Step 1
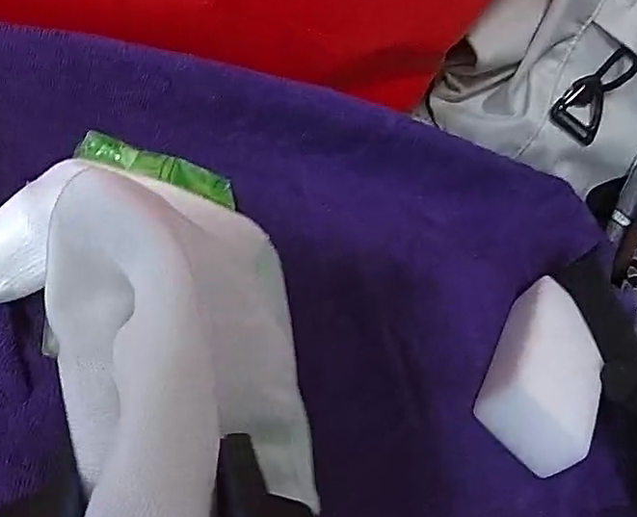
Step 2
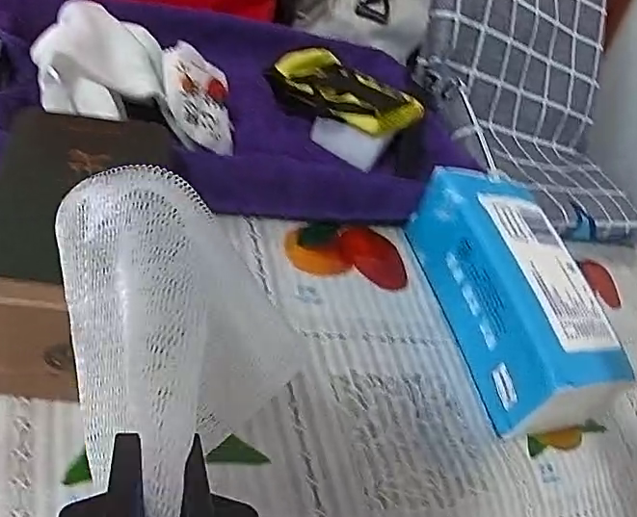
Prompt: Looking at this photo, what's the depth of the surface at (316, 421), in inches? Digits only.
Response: 10.6

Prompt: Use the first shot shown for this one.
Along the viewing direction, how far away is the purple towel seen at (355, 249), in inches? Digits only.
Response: 9.7

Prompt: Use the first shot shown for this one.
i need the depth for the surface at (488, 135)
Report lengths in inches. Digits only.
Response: 12.9

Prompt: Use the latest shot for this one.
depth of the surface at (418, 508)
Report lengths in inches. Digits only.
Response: 10.1

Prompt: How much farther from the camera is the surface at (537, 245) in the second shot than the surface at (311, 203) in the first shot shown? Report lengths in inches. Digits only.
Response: 3.9

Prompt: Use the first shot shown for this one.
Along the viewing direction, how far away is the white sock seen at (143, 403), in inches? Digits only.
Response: 3.8

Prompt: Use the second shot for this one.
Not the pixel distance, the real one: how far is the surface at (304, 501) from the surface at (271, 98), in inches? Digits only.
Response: 12.3

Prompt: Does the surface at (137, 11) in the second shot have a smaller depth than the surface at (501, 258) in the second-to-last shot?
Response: No

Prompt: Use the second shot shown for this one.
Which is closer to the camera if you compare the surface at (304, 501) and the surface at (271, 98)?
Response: surface at (304, 501)

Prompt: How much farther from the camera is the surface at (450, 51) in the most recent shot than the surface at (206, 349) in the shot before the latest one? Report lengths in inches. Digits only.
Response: 14.9

